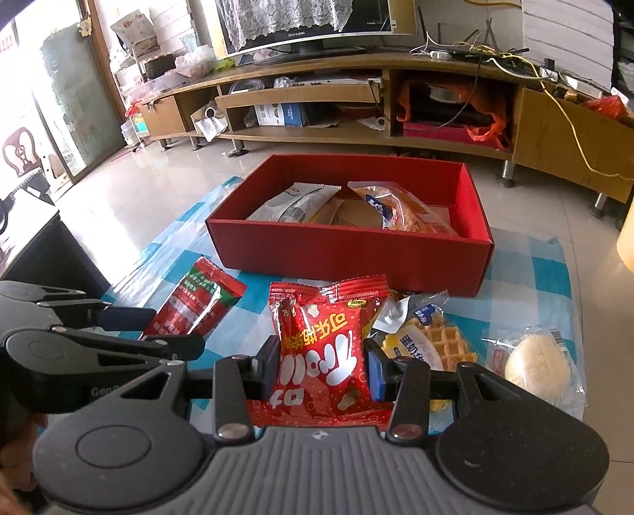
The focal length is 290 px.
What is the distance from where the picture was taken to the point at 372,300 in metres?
0.141

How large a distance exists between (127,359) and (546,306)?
35.2cm

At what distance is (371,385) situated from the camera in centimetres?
10.9

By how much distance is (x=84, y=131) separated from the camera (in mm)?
1763

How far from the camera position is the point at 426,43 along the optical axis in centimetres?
66.5

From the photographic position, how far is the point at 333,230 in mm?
256

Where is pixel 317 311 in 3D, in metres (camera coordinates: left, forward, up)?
(0.001, 0.142, -0.017)

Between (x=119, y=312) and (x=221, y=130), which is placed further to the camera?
(x=221, y=130)

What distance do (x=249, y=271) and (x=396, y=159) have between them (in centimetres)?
24.2

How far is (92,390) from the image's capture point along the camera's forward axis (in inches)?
3.39

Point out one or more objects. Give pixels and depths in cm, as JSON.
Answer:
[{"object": "low wooden TV cabinet", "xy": [356, 98], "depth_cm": 76.2}, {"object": "wrapped waffle", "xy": [432, 344], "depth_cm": 21.7}, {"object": "wrapped round bun", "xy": [534, 365], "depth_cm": 17.0}, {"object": "open red box", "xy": [348, 250], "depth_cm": 26.8}]

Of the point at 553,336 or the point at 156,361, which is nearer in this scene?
the point at 156,361

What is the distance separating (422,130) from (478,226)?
2.256 ft

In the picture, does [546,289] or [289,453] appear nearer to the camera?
[289,453]

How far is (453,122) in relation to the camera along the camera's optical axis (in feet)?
2.472

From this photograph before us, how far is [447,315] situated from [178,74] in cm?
155.4

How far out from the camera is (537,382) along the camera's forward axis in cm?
16.2

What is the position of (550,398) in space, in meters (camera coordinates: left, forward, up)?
(-0.169, 0.153, -0.090)
